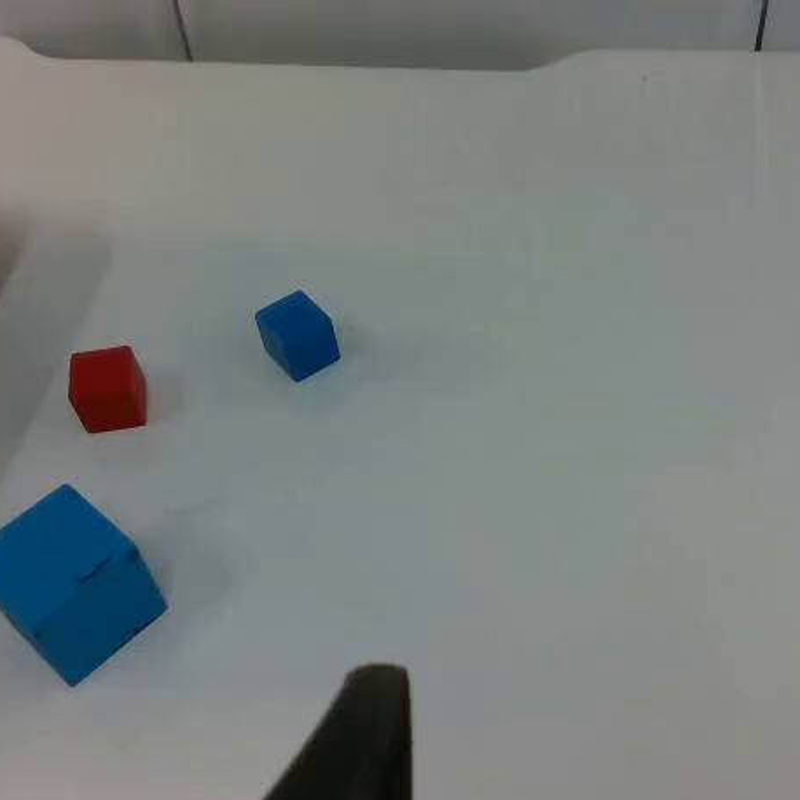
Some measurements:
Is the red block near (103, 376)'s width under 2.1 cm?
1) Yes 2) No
2

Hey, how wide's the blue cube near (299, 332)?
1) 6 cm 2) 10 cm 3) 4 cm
3

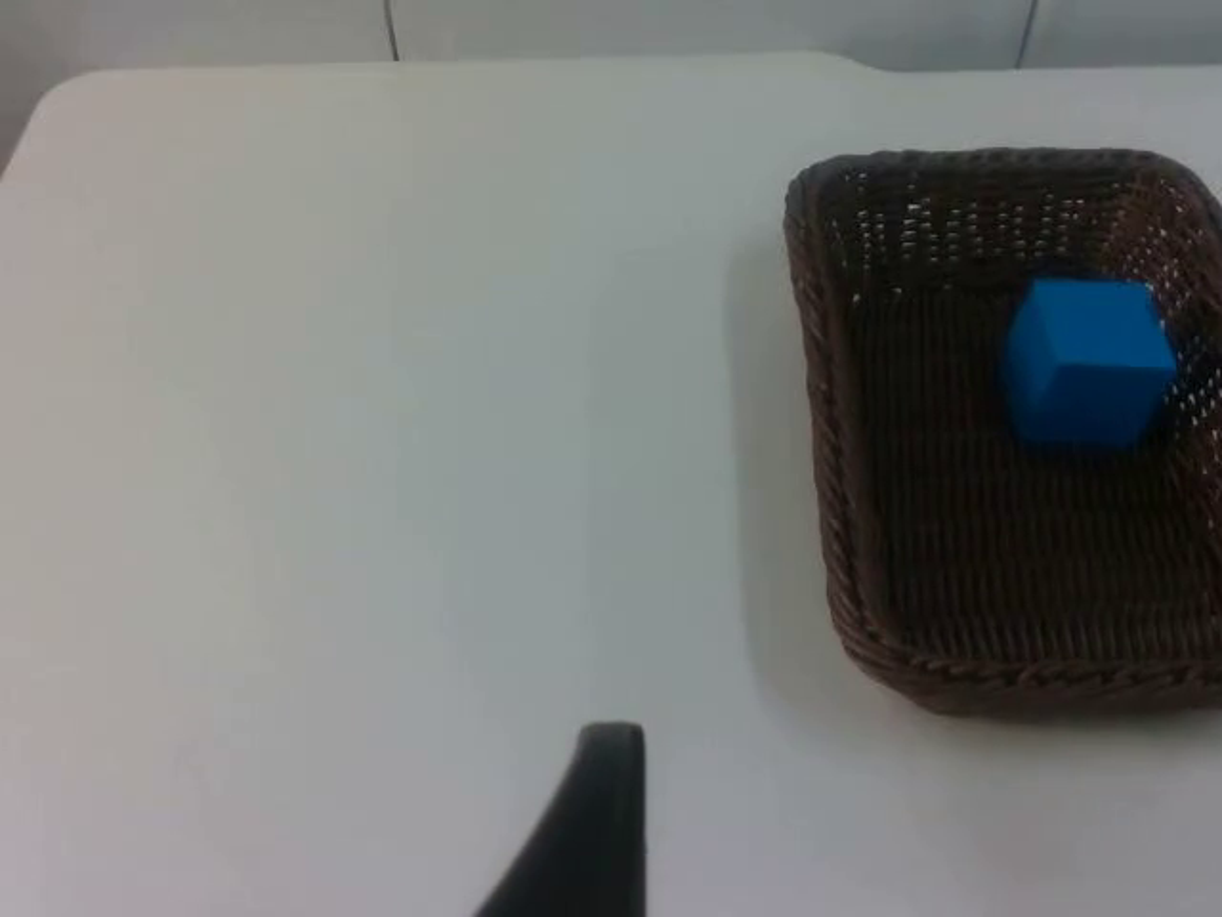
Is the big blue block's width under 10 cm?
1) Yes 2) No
1

